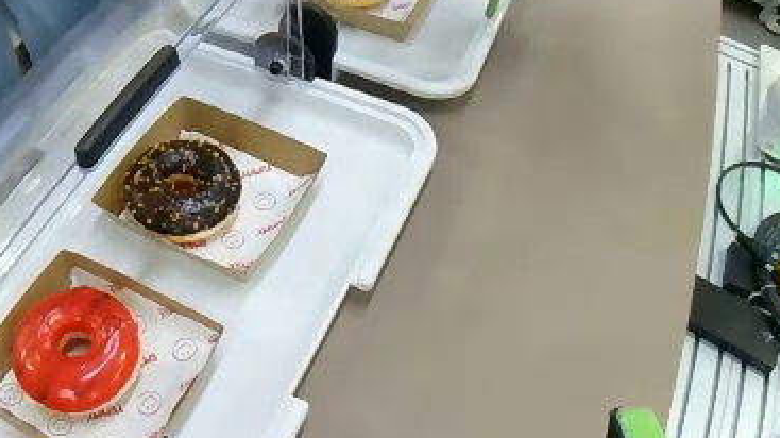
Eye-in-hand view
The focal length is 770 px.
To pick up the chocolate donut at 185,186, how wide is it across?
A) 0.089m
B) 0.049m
A
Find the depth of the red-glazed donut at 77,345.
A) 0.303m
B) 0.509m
B
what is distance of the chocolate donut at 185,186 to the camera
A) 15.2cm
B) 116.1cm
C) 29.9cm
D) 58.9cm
D
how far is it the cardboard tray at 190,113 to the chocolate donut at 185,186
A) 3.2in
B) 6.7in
A
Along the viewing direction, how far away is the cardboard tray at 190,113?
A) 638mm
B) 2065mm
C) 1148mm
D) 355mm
A
